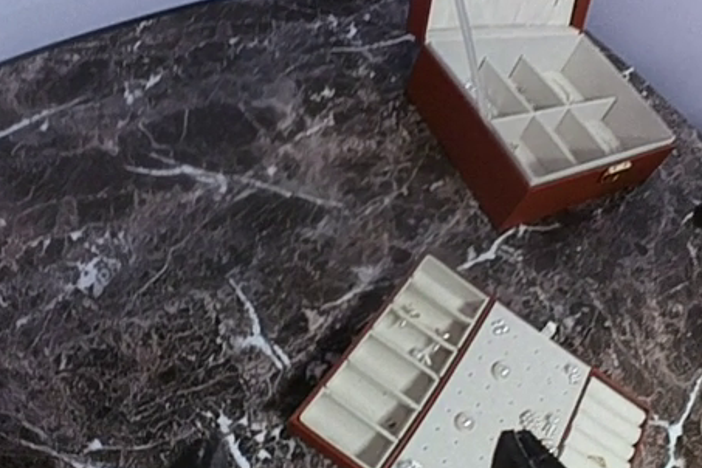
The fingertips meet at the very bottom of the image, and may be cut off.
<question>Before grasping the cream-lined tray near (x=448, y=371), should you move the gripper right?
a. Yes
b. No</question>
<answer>a</answer>
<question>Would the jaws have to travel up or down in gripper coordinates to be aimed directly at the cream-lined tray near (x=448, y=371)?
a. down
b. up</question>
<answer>a</answer>
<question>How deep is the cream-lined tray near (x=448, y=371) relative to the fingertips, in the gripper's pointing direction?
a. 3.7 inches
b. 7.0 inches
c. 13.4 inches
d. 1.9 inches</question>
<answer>b</answer>
